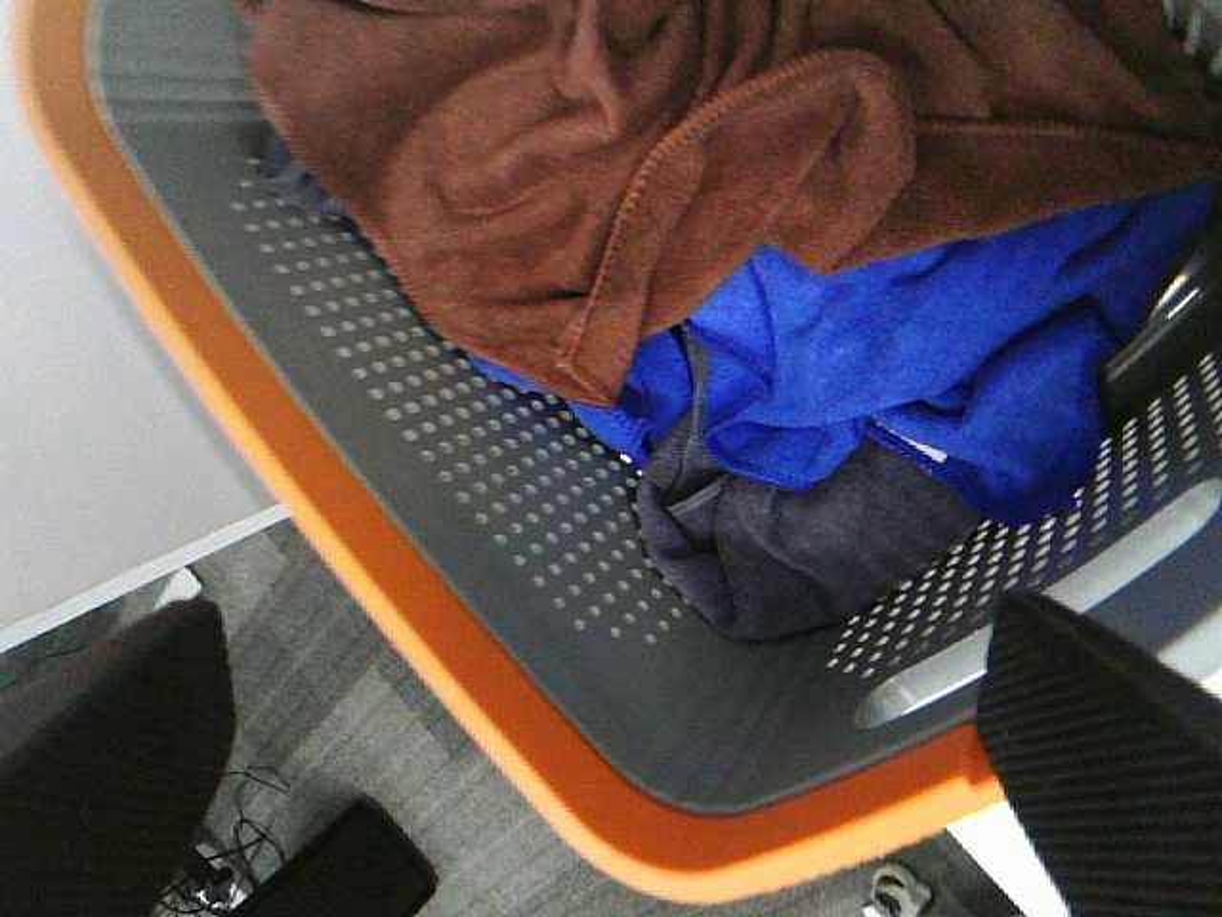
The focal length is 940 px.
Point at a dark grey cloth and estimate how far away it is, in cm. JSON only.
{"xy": [802, 545], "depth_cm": 35.1}
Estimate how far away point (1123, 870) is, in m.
0.09
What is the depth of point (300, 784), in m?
1.94
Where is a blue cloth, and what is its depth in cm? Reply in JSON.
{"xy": [917, 365], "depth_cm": 30.4}
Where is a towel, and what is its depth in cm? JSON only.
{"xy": [575, 172], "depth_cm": 34.4}
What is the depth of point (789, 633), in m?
0.36
